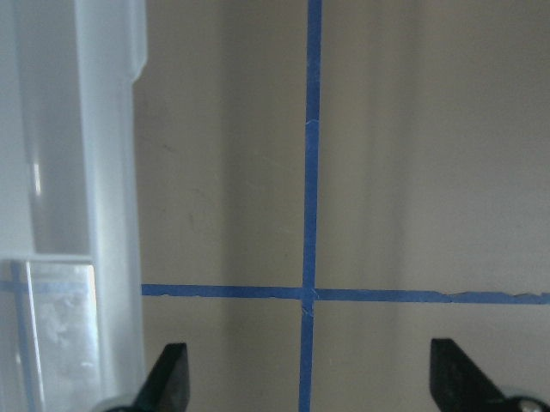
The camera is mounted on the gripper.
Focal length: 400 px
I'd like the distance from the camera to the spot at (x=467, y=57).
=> About 11.3in.
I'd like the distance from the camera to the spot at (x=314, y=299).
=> About 12.8in.
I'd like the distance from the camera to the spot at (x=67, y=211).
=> About 12.4in.
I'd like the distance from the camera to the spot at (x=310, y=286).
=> About 12.7in.
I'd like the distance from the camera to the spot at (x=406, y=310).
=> About 12.8in.
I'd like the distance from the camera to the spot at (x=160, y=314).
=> About 13.0in.
